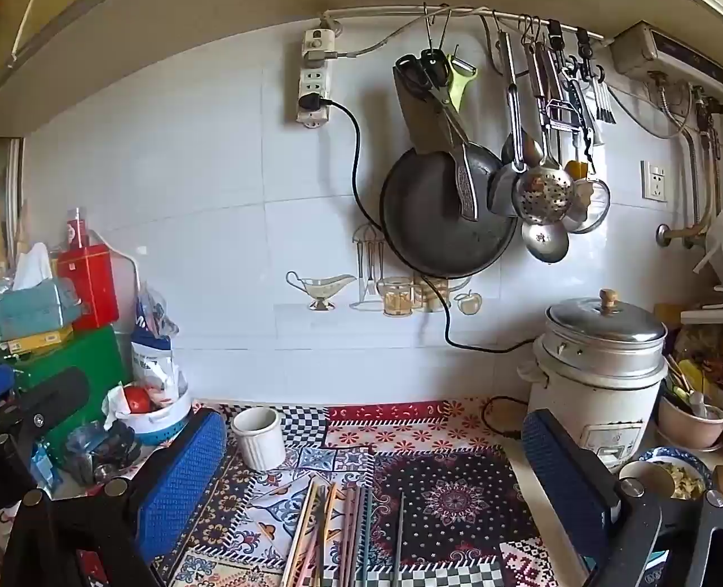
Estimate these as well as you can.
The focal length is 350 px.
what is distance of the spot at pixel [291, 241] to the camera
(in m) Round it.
0.65 meters

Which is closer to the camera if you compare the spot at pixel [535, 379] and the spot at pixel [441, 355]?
the spot at pixel [535, 379]

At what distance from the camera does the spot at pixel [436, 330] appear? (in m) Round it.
0.67 meters

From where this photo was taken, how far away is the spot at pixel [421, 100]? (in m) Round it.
0.51 meters

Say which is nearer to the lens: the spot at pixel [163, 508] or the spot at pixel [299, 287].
the spot at pixel [163, 508]

